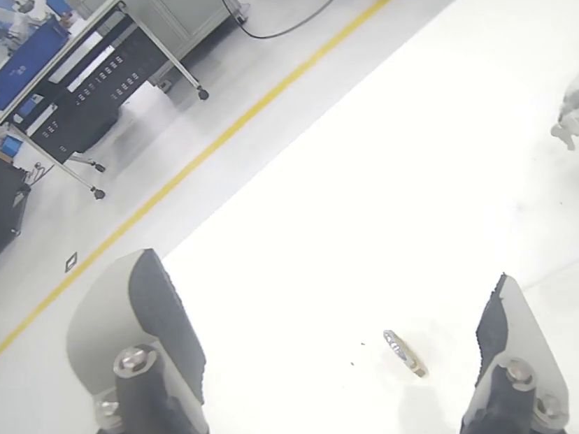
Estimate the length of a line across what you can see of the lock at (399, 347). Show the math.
Physical size ≈ 5.6 cm
Edges: (385, 330), (424, 375)
Size in pixels = √((424 − 385)² + (375 − 330)²) = 60 px
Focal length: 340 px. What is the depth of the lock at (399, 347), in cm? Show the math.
Depth = focal length × physical size / size in pixels = 340 × 5.6 / 60 = 31.7 cm
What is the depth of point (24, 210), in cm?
320.9
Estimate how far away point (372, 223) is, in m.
0.42
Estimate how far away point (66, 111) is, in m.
2.13
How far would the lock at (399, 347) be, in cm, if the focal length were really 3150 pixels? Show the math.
Depth = focal length × physical size / size in pixels = 3150 × 5.6 / 60 = 294.0 cm
